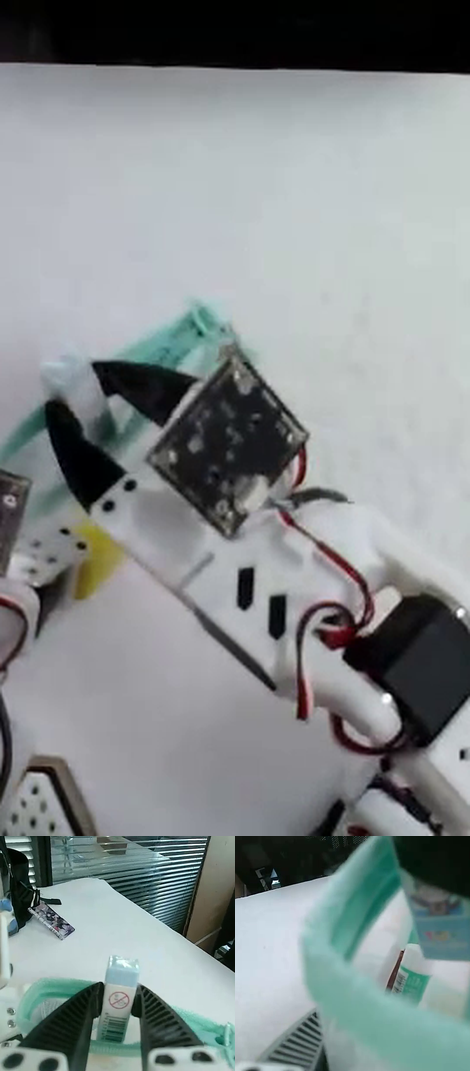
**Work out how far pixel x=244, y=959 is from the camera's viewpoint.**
approximately 34.5 centimeters

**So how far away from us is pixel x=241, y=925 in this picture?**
approximately 40.3 centimeters

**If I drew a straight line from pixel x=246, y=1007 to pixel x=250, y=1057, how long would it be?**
approximately 6.5 centimeters

